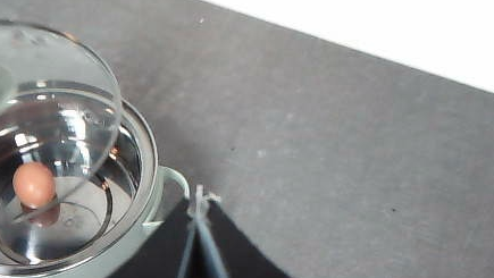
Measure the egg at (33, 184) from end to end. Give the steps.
Real span ≈ 5.0 cm
Edges: (23, 163), (44, 205)
Apparent span = sqrt((44 - 23)^2 + (205 - 163)^2) = 47 px
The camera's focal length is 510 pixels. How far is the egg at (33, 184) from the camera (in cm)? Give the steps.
Depth = focal length * real span / apparent span = 510 * 5.0 / 47 = 54.3 cm
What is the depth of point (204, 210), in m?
0.116
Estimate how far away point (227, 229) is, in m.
0.107
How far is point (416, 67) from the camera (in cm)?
83.4
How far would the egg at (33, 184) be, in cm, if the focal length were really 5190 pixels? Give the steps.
Depth = focal length * real span / apparent span = 5190 * 5.0 / 47 = 552.1 cm
